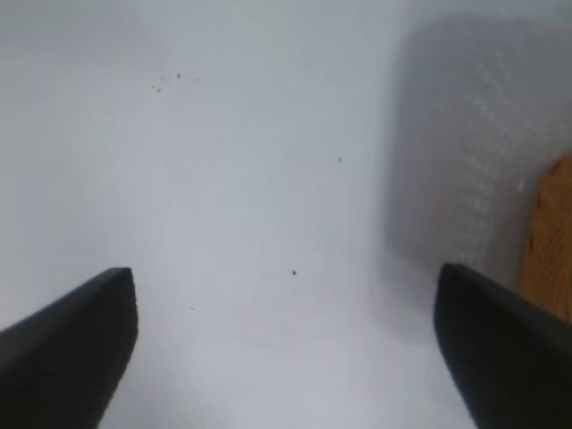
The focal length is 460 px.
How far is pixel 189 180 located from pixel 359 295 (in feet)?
0.411

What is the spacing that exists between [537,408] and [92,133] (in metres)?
0.245

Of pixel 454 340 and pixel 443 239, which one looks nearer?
pixel 454 340

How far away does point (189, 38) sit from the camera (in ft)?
0.806

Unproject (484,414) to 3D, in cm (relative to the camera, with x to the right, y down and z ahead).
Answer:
(4.2, 4.6, 10.2)

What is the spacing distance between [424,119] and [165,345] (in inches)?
8.22

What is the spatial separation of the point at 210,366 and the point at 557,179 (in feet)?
0.778

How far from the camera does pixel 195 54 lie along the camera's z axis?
0.248 meters

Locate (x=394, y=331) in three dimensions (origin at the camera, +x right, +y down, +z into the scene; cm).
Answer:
(6.6, 8.2, 29.6)

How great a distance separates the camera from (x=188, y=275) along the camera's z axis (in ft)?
0.922

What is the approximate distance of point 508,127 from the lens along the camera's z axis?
263 mm

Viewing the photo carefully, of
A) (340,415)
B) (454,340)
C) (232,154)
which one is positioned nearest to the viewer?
(454,340)

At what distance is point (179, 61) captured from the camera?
24.8 cm

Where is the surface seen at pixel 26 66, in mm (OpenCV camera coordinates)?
(-140, -72, 247)

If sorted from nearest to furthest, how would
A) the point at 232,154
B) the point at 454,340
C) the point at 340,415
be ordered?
the point at 454,340
the point at 232,154
the point at 340,415

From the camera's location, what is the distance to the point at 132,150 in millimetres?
260

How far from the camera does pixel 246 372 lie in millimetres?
300

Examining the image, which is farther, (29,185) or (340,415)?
(340,415)

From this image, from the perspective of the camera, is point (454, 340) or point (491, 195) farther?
point (491, 195)

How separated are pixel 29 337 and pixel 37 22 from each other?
0.704 feet

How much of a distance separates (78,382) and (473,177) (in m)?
0.237

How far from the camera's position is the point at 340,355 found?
0.982 feet

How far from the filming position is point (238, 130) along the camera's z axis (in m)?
0.259
